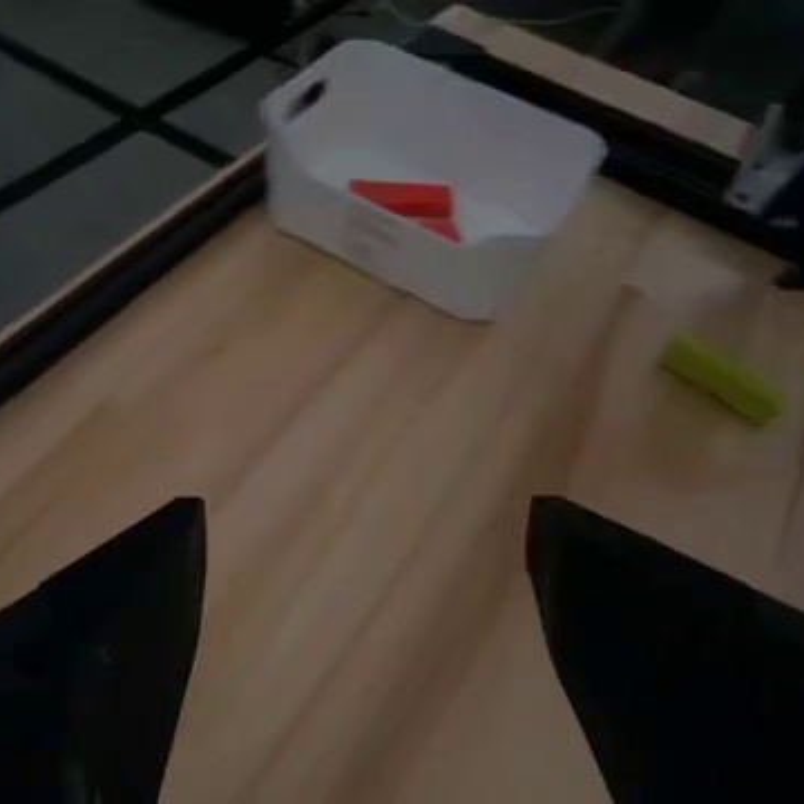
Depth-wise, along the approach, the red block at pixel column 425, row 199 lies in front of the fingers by 17.3 inches.
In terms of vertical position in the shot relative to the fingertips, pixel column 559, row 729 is further down.
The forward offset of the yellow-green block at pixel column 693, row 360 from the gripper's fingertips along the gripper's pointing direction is 13.5 inches.
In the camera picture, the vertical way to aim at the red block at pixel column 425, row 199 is up.
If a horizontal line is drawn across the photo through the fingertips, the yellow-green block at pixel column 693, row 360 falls above it.
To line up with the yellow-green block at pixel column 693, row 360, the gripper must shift right.
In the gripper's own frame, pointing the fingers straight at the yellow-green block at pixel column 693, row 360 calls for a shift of 9.3 inches to the right and 2.8 inches down.
